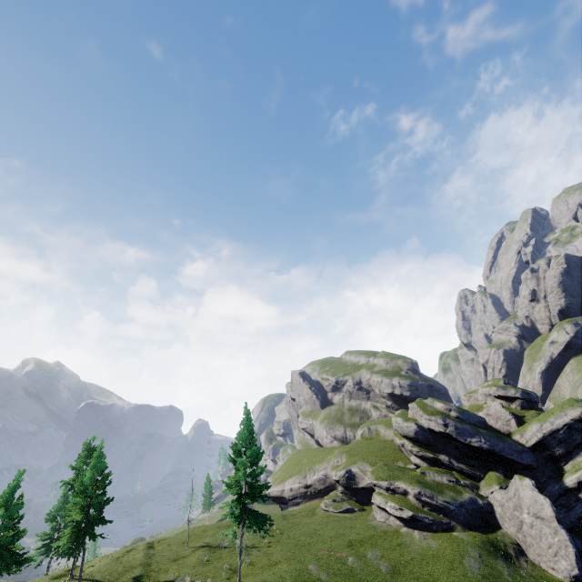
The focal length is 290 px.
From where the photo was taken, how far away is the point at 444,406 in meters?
47.4

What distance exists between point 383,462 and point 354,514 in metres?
8.59

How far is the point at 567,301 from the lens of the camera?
77438 millimetres

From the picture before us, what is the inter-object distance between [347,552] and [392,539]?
20.8 ft

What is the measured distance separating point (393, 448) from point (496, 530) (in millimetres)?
18311

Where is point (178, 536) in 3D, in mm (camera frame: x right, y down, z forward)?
(-15980, 34872, 41406)

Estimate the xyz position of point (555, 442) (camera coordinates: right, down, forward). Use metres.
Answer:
(36.85, 21.12, 40.59)

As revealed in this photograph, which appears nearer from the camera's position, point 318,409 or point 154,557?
point 154,557

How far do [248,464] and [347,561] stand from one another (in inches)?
644

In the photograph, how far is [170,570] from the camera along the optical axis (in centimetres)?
3244

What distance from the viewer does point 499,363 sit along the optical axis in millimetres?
79000

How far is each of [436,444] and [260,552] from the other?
29.5 meters

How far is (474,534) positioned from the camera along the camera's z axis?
3553cm

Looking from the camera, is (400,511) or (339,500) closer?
(400,511)

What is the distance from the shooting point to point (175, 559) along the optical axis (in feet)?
113

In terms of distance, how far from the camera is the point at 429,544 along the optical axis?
1353 inches

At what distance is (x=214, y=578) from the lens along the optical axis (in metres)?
30.1

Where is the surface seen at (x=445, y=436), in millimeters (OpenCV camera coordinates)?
(23555, 22165, 44469)

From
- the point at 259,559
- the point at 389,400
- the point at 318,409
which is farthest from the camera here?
the point at 318,409

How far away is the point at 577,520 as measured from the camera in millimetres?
37125

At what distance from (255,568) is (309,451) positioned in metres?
35.0

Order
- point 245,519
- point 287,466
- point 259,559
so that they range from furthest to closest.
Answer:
point 287,466
point 259,559
point 245,519
